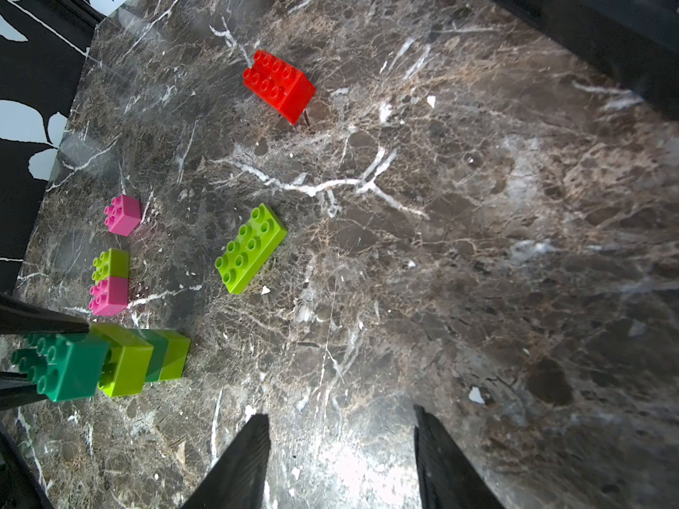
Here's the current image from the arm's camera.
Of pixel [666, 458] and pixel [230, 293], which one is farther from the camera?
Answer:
pixel [230, 293]
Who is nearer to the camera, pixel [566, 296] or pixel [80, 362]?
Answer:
pixel [566, 296]
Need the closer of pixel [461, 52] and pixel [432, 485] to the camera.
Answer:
pixel [432, 485]
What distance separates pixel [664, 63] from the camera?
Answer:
11.0 cm
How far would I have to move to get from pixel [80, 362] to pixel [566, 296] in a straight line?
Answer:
26.2 cm
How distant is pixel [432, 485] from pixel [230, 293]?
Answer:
19.8 cm
